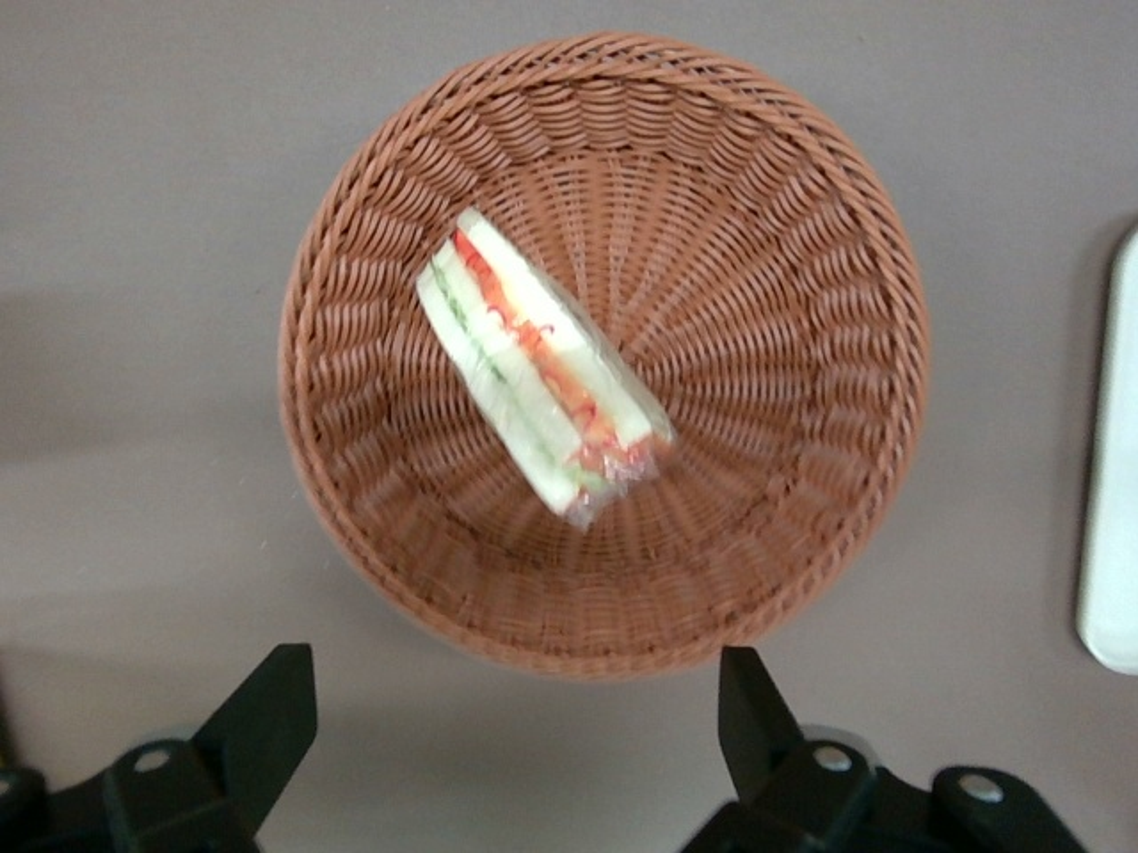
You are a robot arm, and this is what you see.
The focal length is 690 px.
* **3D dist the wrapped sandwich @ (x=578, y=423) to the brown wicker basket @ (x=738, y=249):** 148 millimetres
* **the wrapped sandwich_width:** 56 millimetres
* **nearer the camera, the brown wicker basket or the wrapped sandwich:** The wrapped sandwich
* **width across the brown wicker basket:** 289 millimetres
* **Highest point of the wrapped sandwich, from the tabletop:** 133 millimetres
